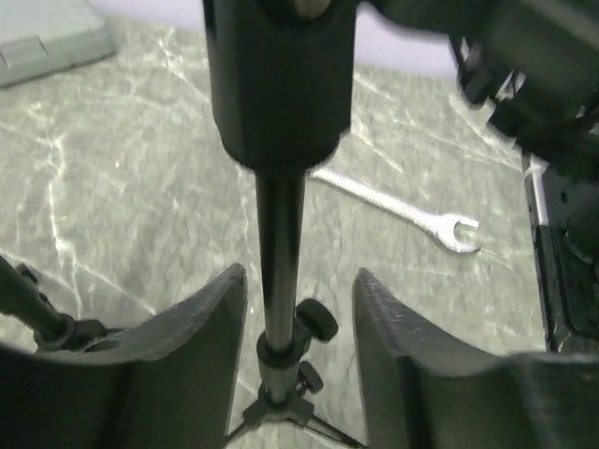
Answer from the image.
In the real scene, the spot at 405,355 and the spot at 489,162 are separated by 0.449m, point to point.
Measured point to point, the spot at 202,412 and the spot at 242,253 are 0.282m apart.
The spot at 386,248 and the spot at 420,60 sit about 0.321m from each other.
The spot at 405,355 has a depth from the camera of 0.070m.
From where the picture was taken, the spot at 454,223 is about 0.396m away.
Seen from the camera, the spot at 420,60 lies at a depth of 0.560m.
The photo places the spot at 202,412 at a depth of 0.093m.
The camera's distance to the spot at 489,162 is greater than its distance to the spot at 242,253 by 0.087m.
